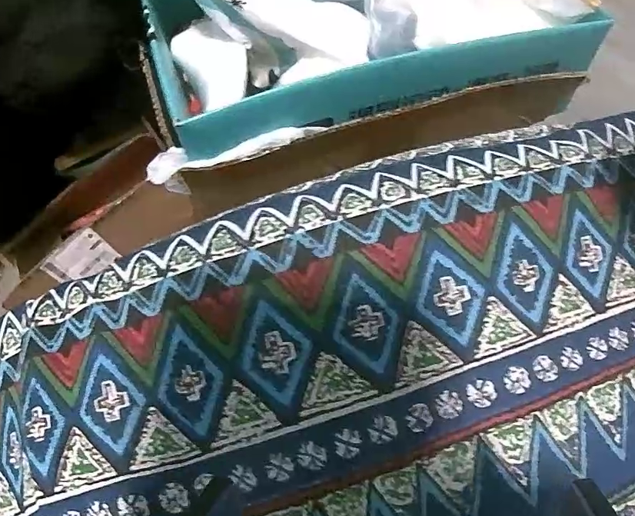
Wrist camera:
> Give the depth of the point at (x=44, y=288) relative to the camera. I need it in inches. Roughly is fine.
19 inches
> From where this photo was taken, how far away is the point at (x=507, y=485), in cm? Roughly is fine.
16 centimeters
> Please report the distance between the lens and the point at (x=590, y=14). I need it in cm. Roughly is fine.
31 centimeters
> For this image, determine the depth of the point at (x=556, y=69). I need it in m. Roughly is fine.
0.34 meters
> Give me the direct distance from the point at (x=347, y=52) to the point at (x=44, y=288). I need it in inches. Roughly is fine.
16 inches
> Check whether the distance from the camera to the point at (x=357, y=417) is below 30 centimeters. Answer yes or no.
yes
